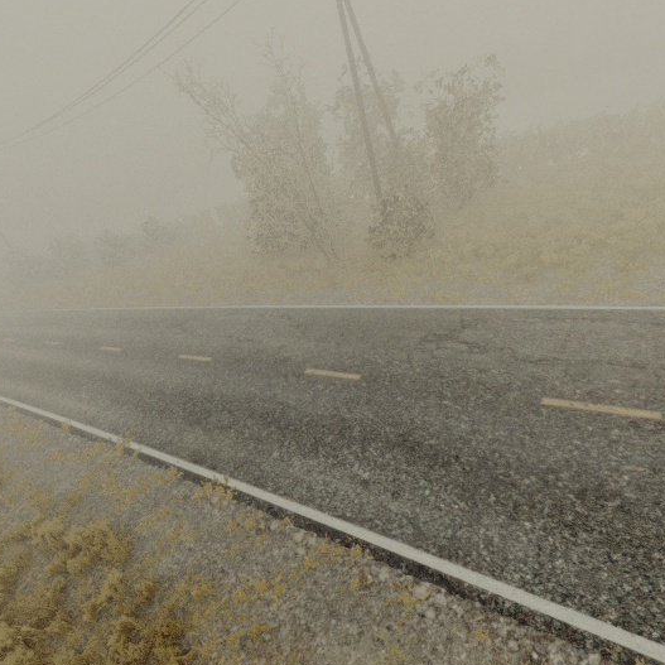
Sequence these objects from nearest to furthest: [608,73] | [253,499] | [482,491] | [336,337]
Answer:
[482,491] → [253,499] → [336,337] → [608,73]

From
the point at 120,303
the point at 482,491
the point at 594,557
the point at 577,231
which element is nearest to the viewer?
the point at 594,557

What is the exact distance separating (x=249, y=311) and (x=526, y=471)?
1214cm

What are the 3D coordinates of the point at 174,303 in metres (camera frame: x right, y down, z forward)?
(-8.16, -1.48, 20.71)

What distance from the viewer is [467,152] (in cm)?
1667

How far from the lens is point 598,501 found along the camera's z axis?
5.95 m

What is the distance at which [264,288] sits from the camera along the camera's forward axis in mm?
18337

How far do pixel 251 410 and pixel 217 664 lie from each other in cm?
542

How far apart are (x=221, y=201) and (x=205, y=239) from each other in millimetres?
23227

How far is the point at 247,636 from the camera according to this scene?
19.8 ft

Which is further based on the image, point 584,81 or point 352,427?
point 584,81

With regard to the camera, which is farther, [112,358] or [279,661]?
[112,358]

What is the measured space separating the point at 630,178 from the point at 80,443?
846 inches

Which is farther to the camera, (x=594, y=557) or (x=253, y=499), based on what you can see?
(x=253, y=499)

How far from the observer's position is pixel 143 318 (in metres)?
19.6

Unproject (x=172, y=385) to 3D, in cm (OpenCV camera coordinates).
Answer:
(-517, 171, 1287)

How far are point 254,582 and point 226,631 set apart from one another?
30.4 inches

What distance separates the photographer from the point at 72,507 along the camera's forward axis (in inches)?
383

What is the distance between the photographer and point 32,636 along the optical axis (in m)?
7.26

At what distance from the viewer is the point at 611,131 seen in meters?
18.7

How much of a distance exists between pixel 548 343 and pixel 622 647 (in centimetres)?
585

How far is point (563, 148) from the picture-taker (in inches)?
821

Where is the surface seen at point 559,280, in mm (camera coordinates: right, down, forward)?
(6442, -1461, 11619)
